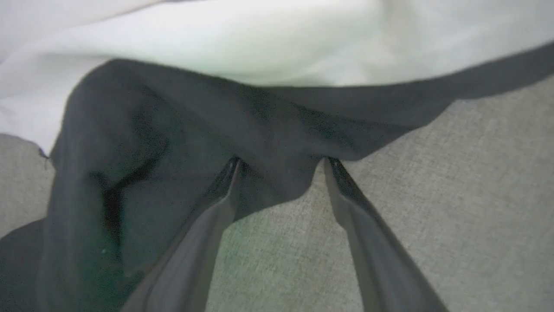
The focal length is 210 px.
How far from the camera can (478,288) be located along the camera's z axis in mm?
102
